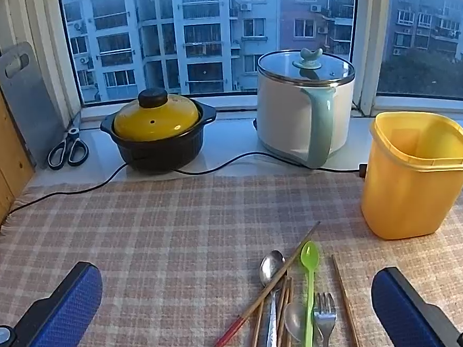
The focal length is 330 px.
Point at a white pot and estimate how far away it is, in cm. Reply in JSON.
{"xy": [304, 106], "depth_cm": 47.4}
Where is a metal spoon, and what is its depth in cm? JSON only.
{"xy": [271, 320], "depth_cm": 31.7}
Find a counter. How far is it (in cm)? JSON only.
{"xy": [137, 243], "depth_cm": 41.5}
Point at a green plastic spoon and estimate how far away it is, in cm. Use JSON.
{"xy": [308, 307], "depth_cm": 32.5}
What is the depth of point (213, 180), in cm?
51.7
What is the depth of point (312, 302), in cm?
33.0
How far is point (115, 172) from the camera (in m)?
0.54
